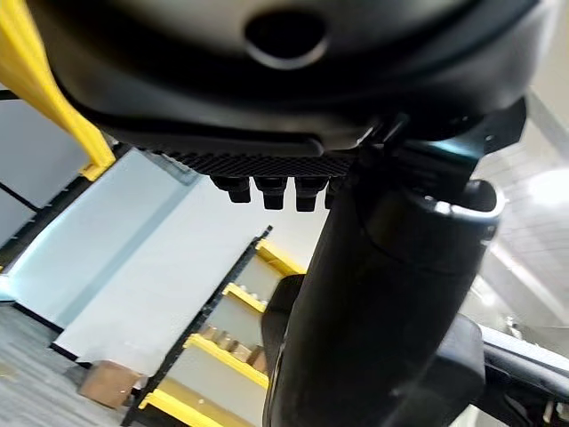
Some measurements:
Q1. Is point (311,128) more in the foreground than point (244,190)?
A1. yes

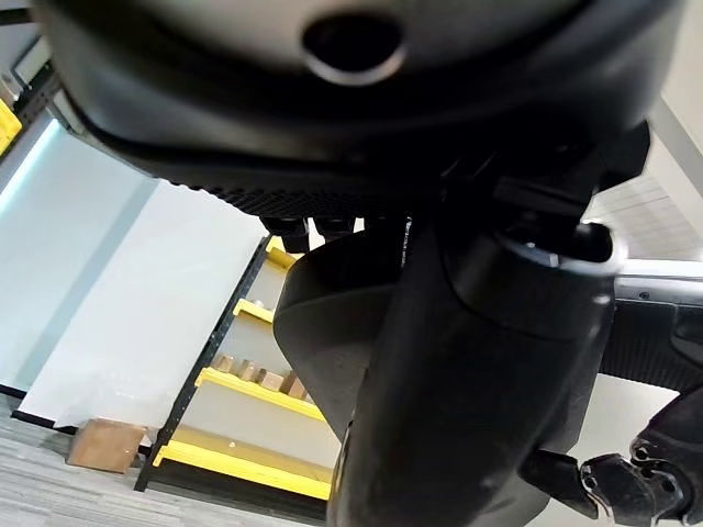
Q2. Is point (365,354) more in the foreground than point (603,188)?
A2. no

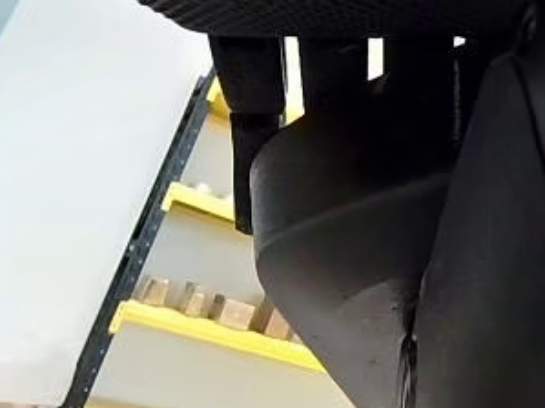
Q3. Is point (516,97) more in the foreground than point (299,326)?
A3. yes

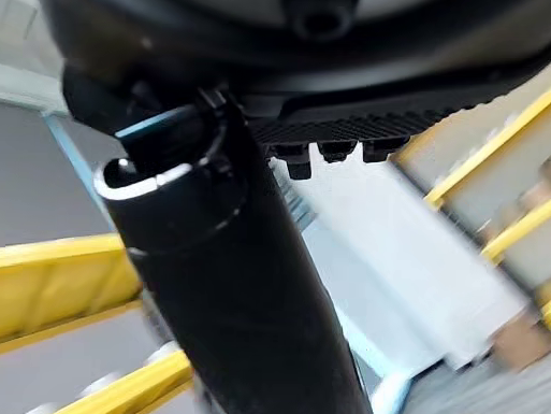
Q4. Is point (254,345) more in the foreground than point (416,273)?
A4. yes

